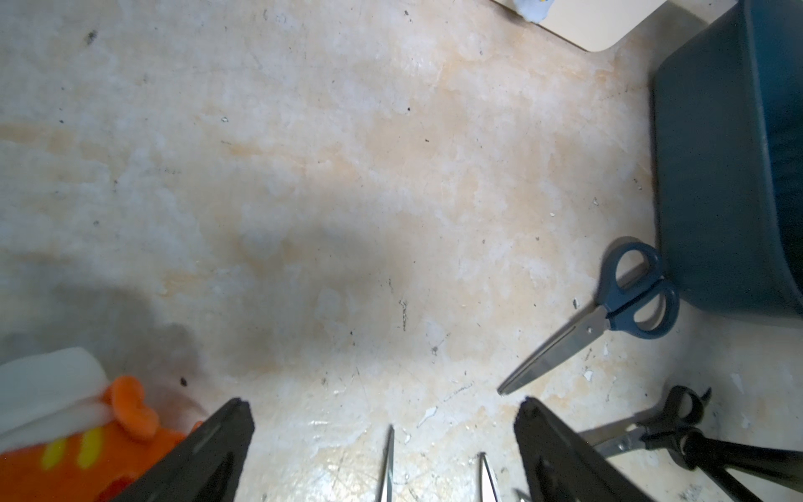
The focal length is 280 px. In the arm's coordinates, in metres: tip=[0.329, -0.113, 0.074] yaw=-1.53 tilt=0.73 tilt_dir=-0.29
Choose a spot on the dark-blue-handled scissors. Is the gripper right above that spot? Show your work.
Dark-blue-handled scissors: pixel (620, 302)
Going straight down, the gripper lands at: (358, 377)
Error right in the image: about 0.185 m
Error up in the image: about 0.039 m
Image right, in the arm's axes = (cos(yaw), sin(yaw)) = (cos(-1.53), sin(-1.53)) = (0.041, -0.999)
Image up, in the arm's axes = (-sin(yaw), cos(yaw)) = (0.999, 0.041)
Move = error right * image right + error up * image up = 0.185 * (0.041, -0.999) + 0.039 * (0.999, 0.041) = (0.047, -0.183) m
Target = tip + move = (0.329, -0.113) + (0.047, -0.183) = (0.376, -0.296) m
Distance to move = sqrt(0.047^2 + (-0.183)^2) = 0.189 m
Lined up (within 0.02 m)? 0.189 >= 0.02, so no
